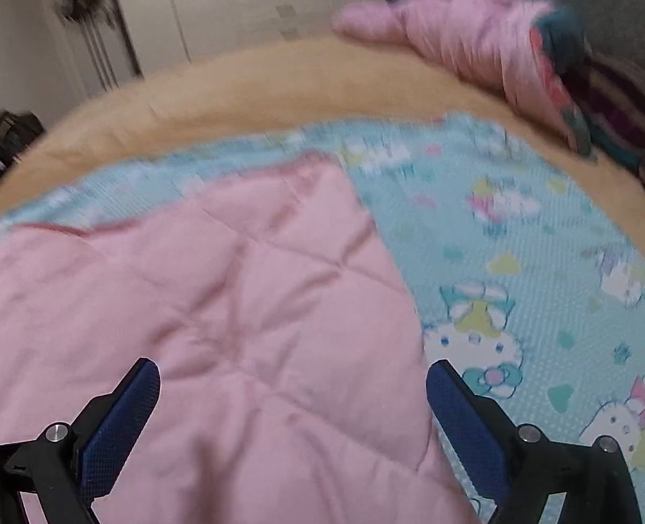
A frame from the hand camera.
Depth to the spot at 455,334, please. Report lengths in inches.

9.7 in

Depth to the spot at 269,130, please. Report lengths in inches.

21.3 in

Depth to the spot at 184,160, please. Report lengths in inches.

19.1 in

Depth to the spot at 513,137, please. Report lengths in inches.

17.0 in

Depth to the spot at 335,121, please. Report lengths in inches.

21.2 in

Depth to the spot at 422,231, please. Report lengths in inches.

13.1 in

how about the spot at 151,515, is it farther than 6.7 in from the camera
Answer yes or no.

no

